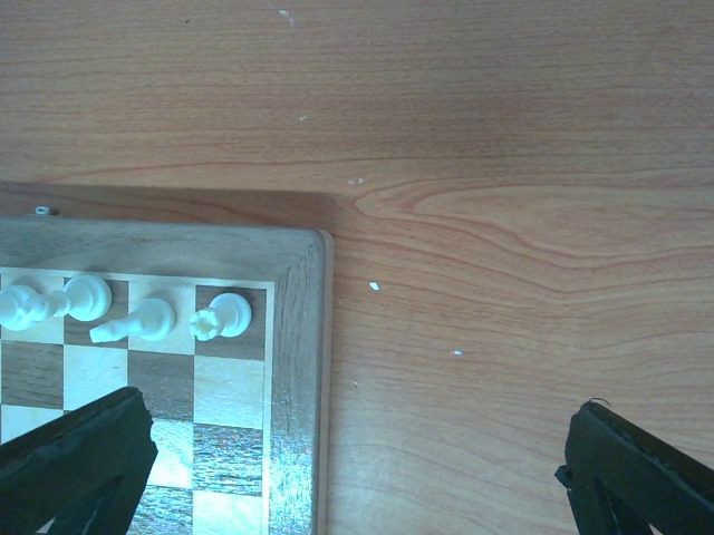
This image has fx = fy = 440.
depth of point [131, 420]

0.084 m

From where this photo was taken, how far away is point [519, 487]?

0.197 m

Tell me the distance from the viewpoint to point [61, 201].

0.213 m

distance point [131, 420] and point [504, 241]

0.158 m

So how far away from us is point [403, 342] in this picture?

0.199 m

point [321, 451] further than 0.39 m from cam

no

